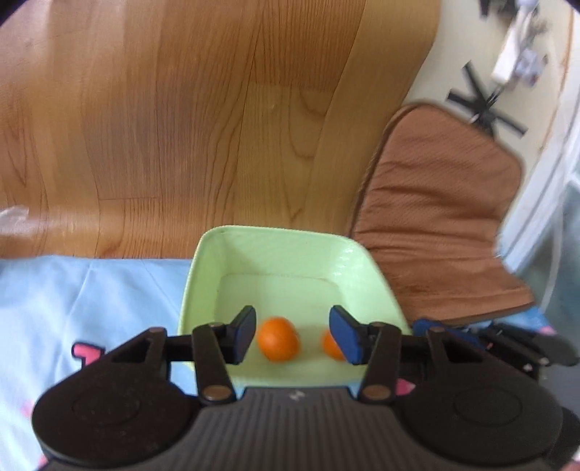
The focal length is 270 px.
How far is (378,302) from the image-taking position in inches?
9.67

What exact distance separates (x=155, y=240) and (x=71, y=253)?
0.399 ft

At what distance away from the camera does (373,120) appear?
0.941ft

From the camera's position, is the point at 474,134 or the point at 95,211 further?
the point at 474,134

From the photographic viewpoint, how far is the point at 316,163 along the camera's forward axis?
31.8cm

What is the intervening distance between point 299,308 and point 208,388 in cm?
21.7

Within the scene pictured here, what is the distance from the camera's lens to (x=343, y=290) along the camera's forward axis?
303mm

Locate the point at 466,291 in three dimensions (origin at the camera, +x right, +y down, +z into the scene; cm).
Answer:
(25.1, 6.2, 34.0)

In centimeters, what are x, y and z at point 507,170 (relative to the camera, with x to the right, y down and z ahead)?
(38.8, -14.5, 37.0)

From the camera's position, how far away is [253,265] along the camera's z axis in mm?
299

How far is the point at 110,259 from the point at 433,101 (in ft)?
1.483

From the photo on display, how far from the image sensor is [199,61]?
0.644 feet

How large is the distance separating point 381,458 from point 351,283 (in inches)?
10.14

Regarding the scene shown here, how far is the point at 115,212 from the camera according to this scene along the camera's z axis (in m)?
0.285

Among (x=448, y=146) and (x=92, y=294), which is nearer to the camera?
(x=92, y=294)

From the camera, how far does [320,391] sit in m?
0.061

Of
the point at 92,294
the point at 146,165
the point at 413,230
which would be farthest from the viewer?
the point at 413,230

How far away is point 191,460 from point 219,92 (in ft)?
0.909

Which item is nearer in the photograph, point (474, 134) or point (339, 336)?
point (339, 336)

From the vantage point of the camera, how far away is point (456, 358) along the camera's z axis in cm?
7.5

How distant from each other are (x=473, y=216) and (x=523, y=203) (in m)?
0.199

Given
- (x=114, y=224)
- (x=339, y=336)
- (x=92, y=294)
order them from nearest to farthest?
(x=339, y=336), (x=92, y=294), (x=114, y=224)

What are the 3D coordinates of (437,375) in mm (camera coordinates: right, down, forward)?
(39, 35, 61)
